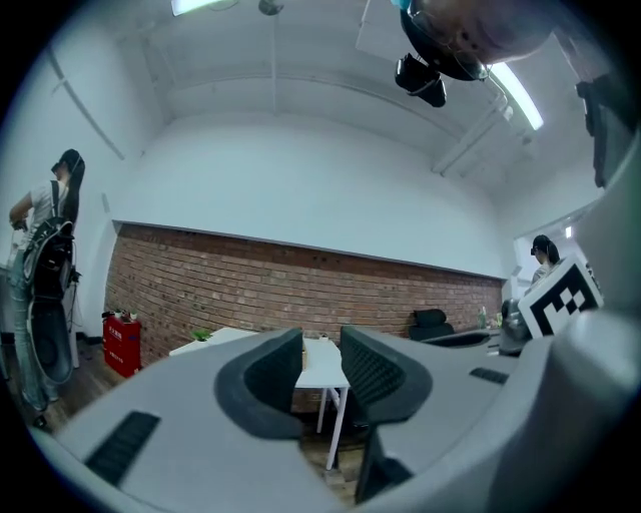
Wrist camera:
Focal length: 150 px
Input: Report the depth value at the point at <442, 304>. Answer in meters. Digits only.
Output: 1.254
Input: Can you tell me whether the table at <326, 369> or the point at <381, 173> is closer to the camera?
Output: table at <326, 369>
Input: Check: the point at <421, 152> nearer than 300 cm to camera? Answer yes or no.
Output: Yes.
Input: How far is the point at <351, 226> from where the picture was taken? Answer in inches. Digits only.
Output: 44.8
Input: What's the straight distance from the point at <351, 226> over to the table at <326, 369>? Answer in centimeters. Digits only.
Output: 93.9
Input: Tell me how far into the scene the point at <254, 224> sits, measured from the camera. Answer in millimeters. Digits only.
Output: 1012
